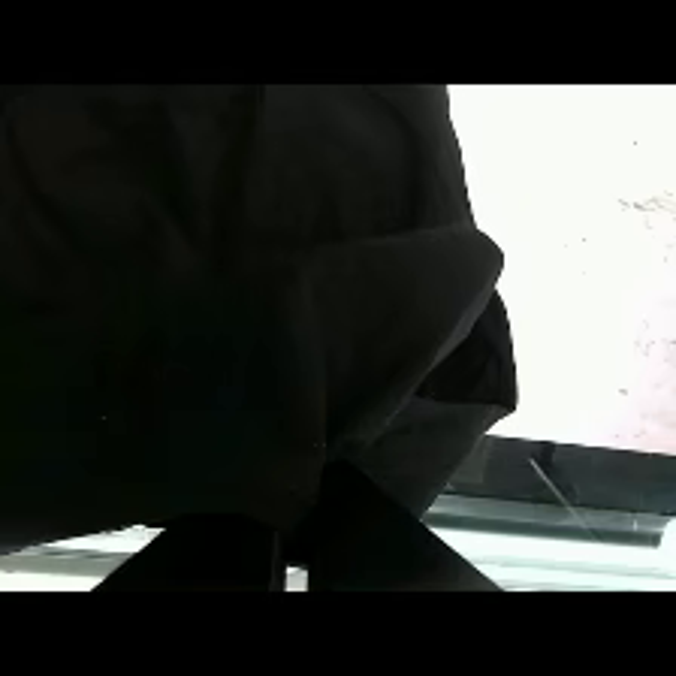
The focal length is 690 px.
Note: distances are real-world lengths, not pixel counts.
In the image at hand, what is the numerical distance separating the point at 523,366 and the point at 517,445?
0.182 feet

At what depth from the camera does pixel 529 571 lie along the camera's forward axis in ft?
1.488

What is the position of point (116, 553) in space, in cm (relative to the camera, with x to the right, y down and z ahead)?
(-11.4, 11.6, 44.7)

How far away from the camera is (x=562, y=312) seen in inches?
15.53

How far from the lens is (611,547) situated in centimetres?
45.6

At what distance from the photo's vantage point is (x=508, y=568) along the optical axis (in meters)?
0.455

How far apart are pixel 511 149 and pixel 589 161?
0.044 m

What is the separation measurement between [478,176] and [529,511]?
0.706 ft

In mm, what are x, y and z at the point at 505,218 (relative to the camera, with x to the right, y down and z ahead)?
(115, -84, 374)

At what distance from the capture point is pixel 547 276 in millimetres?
387

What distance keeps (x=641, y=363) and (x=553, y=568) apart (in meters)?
0.146

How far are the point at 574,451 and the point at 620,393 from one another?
0.045 m

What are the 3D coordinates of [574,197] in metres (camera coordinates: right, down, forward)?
(0.151, -0.095, 0.372)

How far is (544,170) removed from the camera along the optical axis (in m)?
0.365

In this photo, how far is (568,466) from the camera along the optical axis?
437mm

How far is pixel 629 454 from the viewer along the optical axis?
0.434m

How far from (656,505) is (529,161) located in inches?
9.55

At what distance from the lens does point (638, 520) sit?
0.452 m
